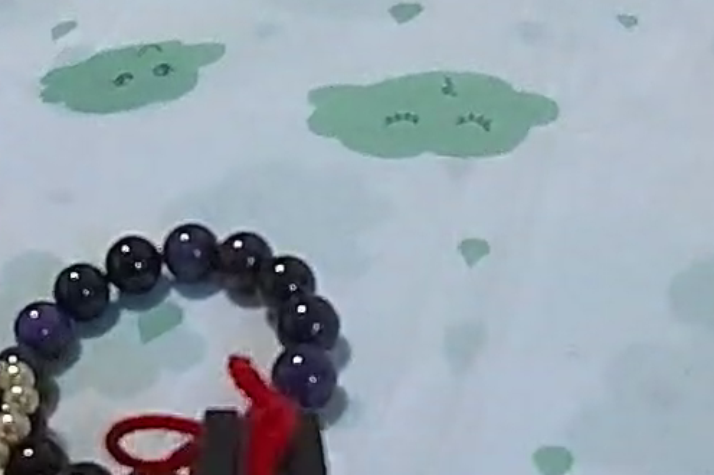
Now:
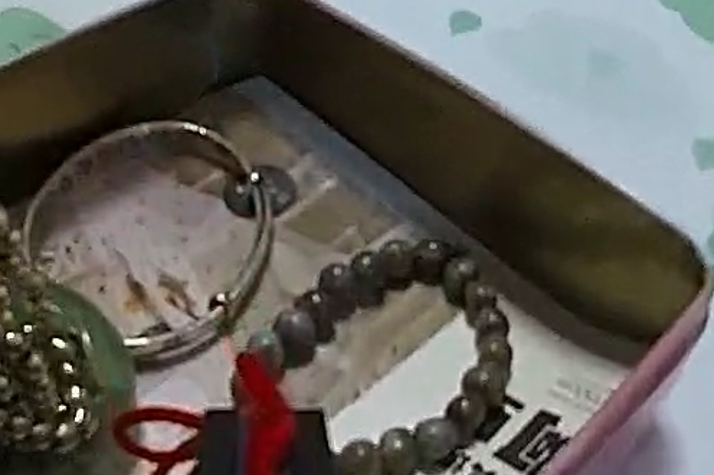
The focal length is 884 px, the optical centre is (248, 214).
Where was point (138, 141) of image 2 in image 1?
out of view
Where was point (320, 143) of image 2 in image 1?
out of view
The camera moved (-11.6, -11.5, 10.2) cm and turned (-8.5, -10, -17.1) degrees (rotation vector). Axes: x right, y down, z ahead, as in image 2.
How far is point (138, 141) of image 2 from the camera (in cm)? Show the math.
In image 1: out of view, so can't triangulate
Depth ≈ 23.7 cm
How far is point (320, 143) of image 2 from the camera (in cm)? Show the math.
In image 1: out of view, so can't triangulate
Depth ≈ 23.4 cm
